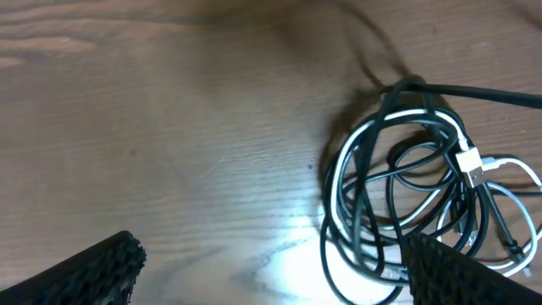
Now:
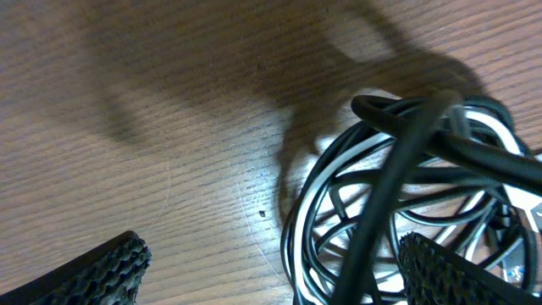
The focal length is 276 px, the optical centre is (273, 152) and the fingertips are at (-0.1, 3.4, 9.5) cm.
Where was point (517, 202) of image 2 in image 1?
[461, 167]
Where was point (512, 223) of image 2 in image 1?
[465, 199]
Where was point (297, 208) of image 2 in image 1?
[335, 158]
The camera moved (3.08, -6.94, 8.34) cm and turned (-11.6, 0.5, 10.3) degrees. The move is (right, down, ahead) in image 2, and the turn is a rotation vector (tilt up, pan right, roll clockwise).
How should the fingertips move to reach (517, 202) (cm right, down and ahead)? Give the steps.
Same point in image 1: (461, 167)
Lens distortion: small
With the camera's turn undone = (461, 167) rotated by (11.6, -0.5, -10.3) degrees = (456, 77)
Shift in y = 77 - 202 = -125 px
Pixels from centre = 77 - 152 = -75 px
Depth = (focal length * move down - pixels from centre * move ahead) / shift = (276 * (-6.94) - (-75) * 8.34) / (-125) = (-1915.44 - (-625.5)) / (-125) = -1289.94 / (-125) = 10.3 cm
Right of the camera: about 9.3 cm
Down from the camera: about 1.9 cm
From the fingertips = (right, down, depth) - fingertips = (9.3, 1.9, 10.3) - (-0.1, 3.4, 9.5) = (9.4, -1.5, 0.8) cm
Between the fingers? no
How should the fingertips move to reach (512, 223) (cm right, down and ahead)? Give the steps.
Same point in image 1: (465, 199)
Lens distortion: small
With the camera's turn undone = (465, 199) rotated by (11.6, -0.5, -10.3) degrees = (461, 108)
Shift in y = 108 - 223 = -115 px
Pixels from centre = 108 - 152 = -44 px
Depth = (focal length * move down - pixels from centre * move ahead) / shift = (276 * (-6.94) - (-44) * 8.34) / (-115) = (-1915.44 - (-366.96)) / (-115) = -1548.48 / (-115) = 13.5 cm
Right of the camera: about 11.9 cm
Down from the camera: about 3.5 cm
From the fingertips = (right, down, depth) - fingertips = (11.9, 3.5, 13.5) - (-0.1, 3.4, 9.5) = (12.0, 0.1, 4.0) cm
Between the fingers? no
